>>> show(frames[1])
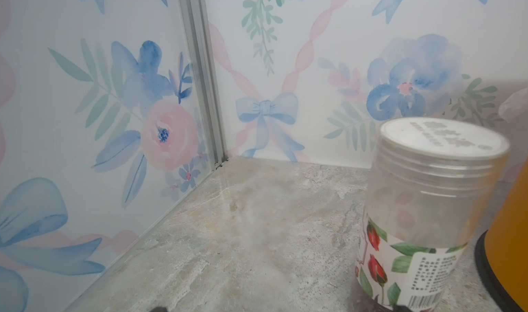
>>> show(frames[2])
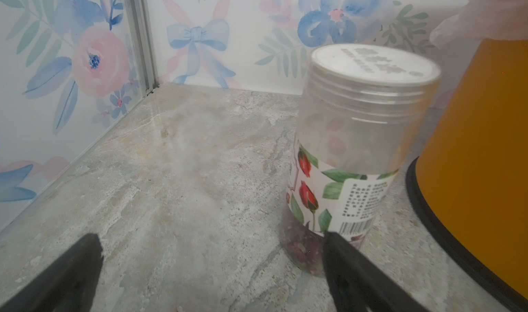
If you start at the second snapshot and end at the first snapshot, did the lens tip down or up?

Up

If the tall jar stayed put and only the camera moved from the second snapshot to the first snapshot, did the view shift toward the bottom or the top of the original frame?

The top

